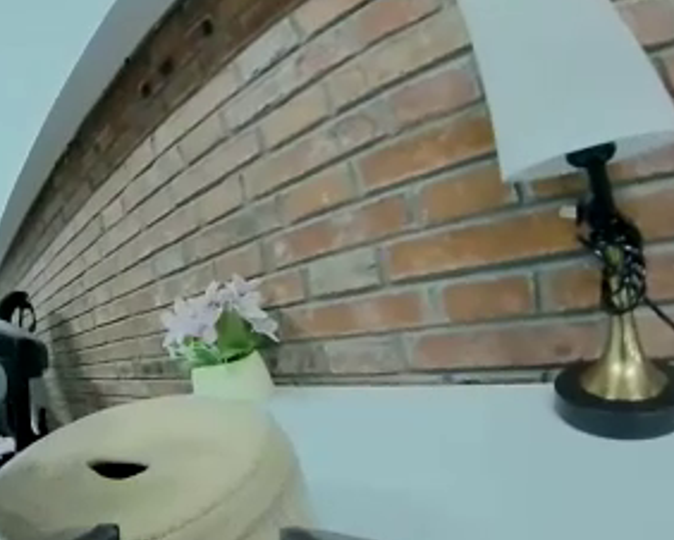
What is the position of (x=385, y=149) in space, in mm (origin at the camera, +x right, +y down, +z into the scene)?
(65, -151, 485)

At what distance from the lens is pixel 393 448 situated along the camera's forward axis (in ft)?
1.102

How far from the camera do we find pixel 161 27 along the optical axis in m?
0.621

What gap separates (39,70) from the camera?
0.625 meters

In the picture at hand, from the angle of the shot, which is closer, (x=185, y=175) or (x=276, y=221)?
(x=276, y=221)

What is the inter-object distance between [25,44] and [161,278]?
72.7cm

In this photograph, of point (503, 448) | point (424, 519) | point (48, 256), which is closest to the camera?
point (424, 519)

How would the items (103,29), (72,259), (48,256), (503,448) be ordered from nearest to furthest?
1. (503,448)
2. (103,29)
3. (72,259)
4. (48,256)

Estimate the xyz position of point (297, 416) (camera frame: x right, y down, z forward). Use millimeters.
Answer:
(-44, 193, 459)

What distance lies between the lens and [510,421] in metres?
0.341

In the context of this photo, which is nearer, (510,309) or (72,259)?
(510,309)

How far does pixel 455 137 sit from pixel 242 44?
0.357m

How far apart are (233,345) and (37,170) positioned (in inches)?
34.70

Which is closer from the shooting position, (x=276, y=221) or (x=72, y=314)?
(x=276, y=221)

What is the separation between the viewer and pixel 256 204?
58.9 cm

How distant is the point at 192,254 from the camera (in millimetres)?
679

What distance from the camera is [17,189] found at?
2.782ft

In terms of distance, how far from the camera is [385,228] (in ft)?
1.636

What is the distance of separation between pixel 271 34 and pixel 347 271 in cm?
37.2

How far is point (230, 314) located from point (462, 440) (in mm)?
336

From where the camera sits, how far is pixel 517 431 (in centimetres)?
32.1

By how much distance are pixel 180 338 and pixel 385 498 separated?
36.3 cm

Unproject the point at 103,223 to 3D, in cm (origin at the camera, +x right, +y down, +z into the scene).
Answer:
(-59.2, -15.2, 82.6)
